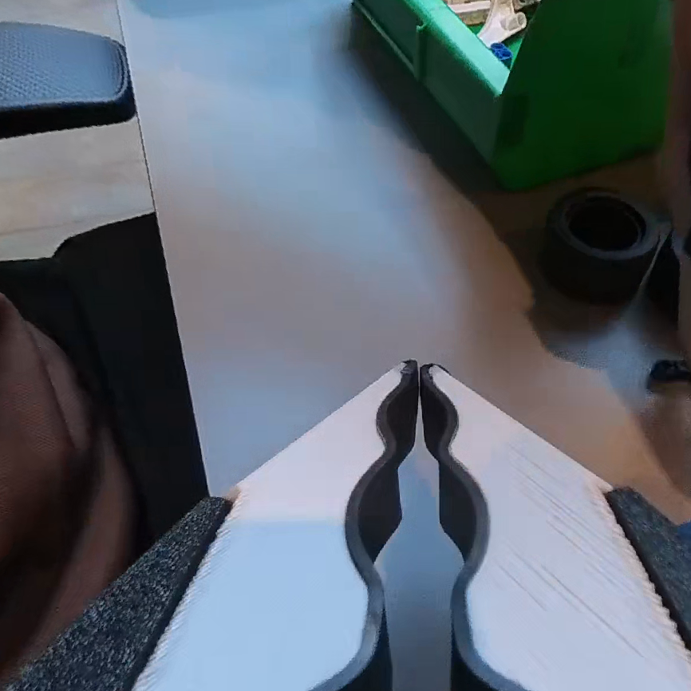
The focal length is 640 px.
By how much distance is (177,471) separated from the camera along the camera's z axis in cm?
28.6

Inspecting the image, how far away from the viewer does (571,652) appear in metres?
0.07

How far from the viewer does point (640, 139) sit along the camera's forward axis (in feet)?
0.96

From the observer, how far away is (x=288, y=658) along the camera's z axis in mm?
68

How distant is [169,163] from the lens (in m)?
0.31

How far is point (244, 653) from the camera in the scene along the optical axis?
7.0 centimetres

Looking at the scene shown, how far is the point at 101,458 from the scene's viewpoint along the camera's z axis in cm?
27.0

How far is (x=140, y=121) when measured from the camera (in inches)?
13.08

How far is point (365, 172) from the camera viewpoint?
0.30m
